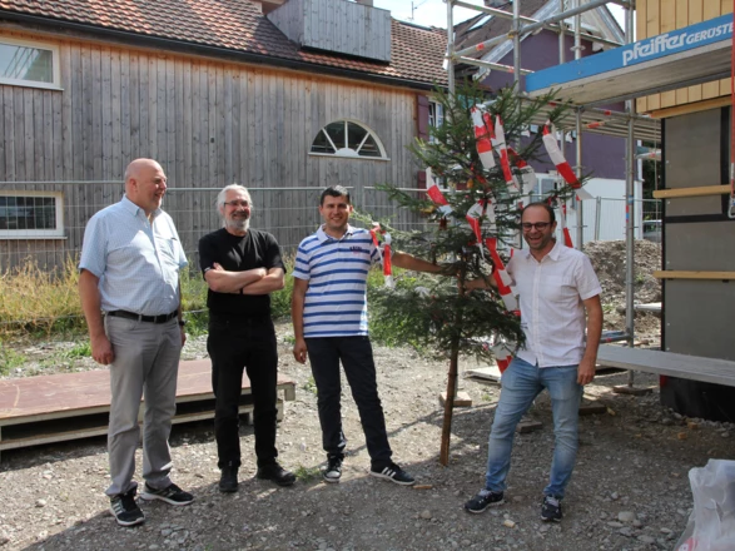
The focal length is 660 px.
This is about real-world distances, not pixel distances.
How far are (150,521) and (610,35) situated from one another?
19.9m

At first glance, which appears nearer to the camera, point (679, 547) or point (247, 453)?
point (679, 547)

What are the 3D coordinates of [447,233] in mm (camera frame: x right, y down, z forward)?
(533, -279, 4388)

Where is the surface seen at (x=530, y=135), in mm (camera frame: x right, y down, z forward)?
(1134, -974, 4615)

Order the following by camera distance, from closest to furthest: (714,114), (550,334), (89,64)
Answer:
1. (550,334)
2. (714,114)
3. (89,64)

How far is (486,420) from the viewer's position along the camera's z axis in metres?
5.81

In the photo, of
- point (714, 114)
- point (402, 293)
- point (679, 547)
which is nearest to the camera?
point (679, 547)

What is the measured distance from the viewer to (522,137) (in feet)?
15.2

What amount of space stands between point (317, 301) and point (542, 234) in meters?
1.45

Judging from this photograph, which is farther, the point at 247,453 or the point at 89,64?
the point at 89,64

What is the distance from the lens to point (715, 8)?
551 centimetres

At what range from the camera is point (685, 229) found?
6002 mm

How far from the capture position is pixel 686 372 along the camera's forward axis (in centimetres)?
478

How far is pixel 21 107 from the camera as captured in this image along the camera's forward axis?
11279 mm

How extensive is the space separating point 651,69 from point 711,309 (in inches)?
90.7

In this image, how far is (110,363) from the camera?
369 cm

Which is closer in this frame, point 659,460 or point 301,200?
point 659,460

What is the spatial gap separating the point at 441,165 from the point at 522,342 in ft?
4.28

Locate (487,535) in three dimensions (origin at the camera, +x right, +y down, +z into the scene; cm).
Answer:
(66, 143, 363)

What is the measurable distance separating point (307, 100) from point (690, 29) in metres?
11.0

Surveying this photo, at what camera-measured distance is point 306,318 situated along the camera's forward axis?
167 inches

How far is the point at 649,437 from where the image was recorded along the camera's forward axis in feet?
17.5

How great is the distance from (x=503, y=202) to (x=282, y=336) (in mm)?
5210
